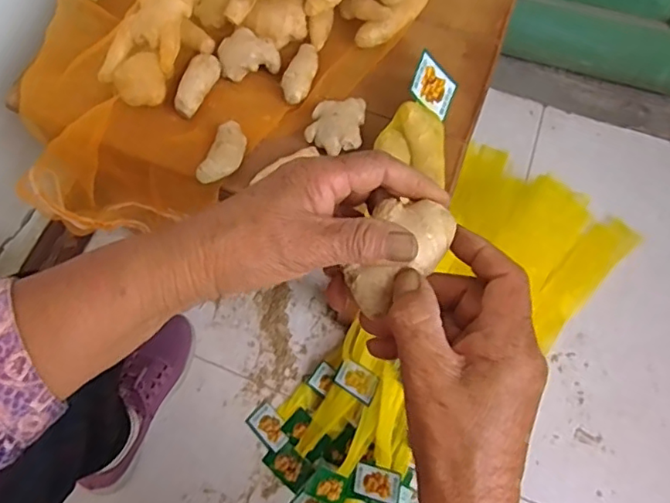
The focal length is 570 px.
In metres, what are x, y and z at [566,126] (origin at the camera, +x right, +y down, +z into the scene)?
(0.424, -0.234, 1.066)

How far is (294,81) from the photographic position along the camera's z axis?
496 millimetres

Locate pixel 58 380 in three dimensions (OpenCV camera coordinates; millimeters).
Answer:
(-140, 65, 282)

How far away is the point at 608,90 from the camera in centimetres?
112.0

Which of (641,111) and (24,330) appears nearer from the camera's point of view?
(24,330)

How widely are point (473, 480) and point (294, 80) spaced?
358 millimetres

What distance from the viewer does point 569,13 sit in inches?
40.40

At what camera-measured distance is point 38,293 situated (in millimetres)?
277

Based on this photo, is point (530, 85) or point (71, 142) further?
point (530, 85)

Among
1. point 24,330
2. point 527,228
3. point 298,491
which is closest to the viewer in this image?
point 24,330

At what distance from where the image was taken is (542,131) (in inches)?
41.51

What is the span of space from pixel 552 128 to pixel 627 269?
279mm

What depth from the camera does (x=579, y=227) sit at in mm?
972

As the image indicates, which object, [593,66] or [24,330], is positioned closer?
[24,330]

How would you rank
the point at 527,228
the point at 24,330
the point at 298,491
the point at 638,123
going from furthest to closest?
the point at 638,123, the point at 527,228, the point at 298,491, the point at 24,330

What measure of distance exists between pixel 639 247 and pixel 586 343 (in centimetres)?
20.9

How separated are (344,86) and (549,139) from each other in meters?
0.662

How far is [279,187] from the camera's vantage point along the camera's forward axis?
0.284 meters

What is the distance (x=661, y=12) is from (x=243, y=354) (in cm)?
88.8

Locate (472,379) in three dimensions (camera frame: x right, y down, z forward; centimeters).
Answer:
(6.1, 5.6, 26.9)

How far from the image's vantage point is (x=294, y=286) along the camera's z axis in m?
0.899

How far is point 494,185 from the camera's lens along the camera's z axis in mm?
924

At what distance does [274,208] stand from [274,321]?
2.042 feet
